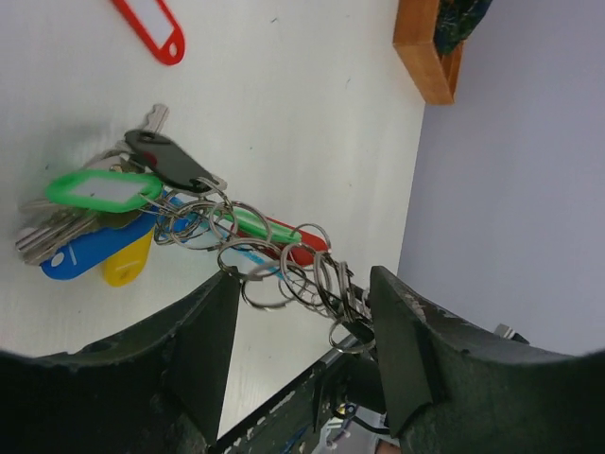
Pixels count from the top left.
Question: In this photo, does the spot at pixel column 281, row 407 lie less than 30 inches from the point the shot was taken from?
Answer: Yep

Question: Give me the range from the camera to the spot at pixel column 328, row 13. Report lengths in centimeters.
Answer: About 31.1 centimeters

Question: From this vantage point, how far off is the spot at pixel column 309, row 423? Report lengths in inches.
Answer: About 17.0 inches

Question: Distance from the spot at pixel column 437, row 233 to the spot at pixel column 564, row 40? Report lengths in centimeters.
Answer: About 39.1 centimeters

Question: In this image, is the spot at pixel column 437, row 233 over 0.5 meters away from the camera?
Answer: Yep

